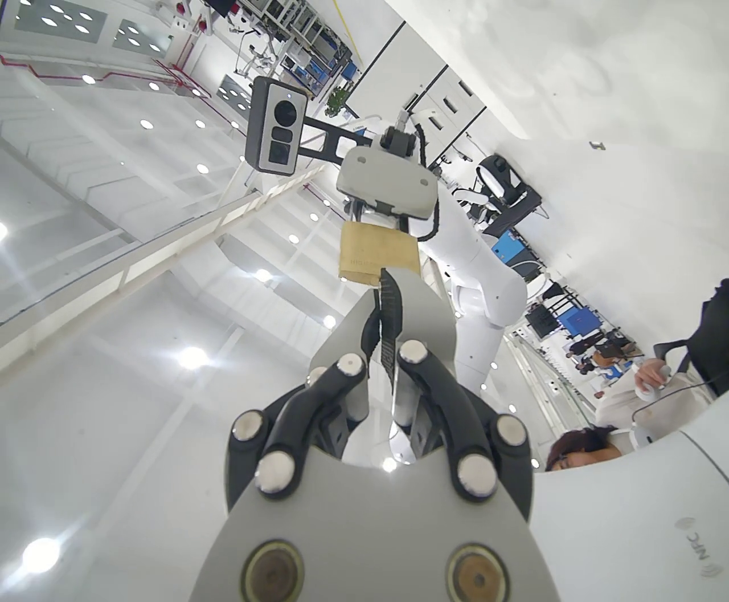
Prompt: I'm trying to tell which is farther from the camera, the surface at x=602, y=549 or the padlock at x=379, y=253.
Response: surface at x=602, y=549

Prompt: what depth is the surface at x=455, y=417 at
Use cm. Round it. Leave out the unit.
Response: 7

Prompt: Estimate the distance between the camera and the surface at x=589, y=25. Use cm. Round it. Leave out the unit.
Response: 17

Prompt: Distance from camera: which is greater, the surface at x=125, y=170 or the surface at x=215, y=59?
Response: surface at x=215, y=59

